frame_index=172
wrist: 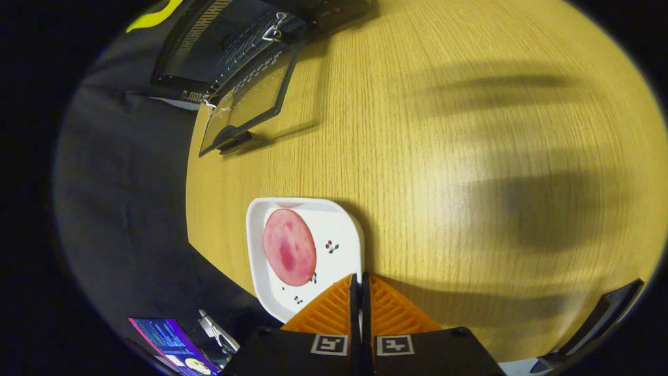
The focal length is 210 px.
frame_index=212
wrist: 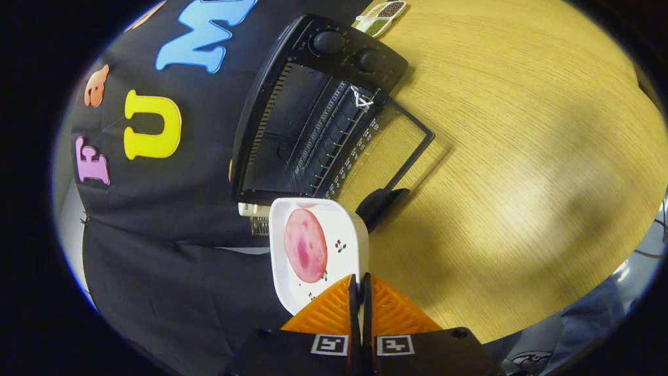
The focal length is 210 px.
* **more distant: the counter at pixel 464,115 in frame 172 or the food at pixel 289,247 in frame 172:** food
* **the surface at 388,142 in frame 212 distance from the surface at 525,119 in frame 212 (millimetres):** 197
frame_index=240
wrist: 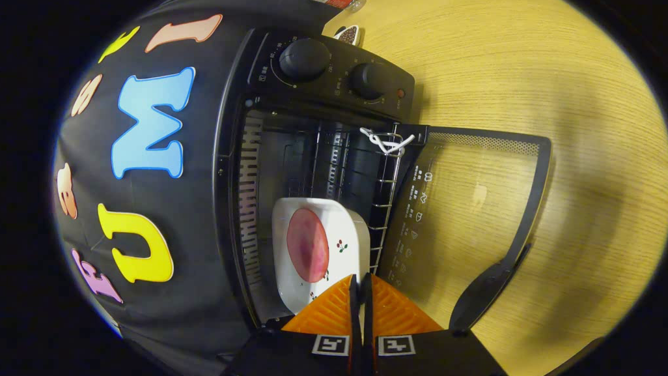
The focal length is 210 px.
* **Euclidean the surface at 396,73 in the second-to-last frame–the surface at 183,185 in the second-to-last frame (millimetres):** 919
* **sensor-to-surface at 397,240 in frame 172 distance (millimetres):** 139
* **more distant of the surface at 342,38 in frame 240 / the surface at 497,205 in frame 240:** surface at 342,38 in frame 240
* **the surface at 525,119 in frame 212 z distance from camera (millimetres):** 135
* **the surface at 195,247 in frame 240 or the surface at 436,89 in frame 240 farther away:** surface at 195,247 in frame 240
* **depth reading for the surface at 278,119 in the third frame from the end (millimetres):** 236
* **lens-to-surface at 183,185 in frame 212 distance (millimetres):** 763
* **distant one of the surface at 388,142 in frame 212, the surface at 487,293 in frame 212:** surface at 388,142 in frame 212
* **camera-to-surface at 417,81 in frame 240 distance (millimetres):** 209
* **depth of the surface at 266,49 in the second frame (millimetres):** 530
